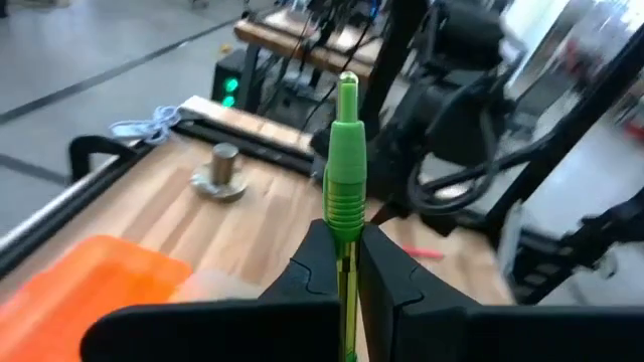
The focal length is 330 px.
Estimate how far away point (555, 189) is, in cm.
328.2
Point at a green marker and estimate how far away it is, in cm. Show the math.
Location: (345, 171)
Opposite edges: (324, 217), (363, 217)
Span in pixels = 363 − 324 = 39 px
Real span ≈ 1.2 cm
Depth = focal length × real span ÷ span in pixels = 330 × 1.2 ÷ 39 = 10.2 cm
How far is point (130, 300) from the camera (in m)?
0.38
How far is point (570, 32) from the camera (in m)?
4.08
